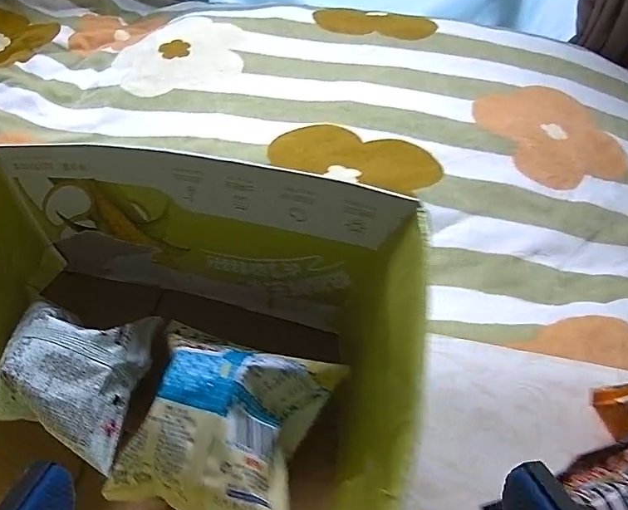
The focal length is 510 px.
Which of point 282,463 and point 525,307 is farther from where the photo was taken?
point 525,307

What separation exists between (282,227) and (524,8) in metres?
1.318

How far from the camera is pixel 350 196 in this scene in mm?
279

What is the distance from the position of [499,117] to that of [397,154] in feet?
0.744

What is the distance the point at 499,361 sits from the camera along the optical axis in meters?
0.345

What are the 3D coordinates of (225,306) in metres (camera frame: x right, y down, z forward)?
(-0.064, 0.037, 0.366)

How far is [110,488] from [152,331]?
0.112 meters

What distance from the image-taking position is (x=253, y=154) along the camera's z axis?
30.18 inches

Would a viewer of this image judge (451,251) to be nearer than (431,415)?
No

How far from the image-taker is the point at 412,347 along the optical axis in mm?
214

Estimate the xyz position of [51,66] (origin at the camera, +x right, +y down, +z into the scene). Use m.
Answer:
(-0.557, -0.430, 0.953)

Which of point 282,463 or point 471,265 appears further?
point 471,265

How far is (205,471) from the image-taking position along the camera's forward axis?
22.8 cm

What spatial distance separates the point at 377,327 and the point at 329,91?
27.39 inches

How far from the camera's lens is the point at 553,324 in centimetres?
54.0

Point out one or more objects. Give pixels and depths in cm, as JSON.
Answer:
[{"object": "blue-and-cream bag", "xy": [227, 444], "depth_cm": 23.2}, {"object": "grey-white bag", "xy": [69, 378], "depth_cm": 26.6}, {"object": "striped flower quilt", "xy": [451, 104], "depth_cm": 85.6}]

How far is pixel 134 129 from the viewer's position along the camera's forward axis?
2.715 feet

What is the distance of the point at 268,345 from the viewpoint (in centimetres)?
34.6
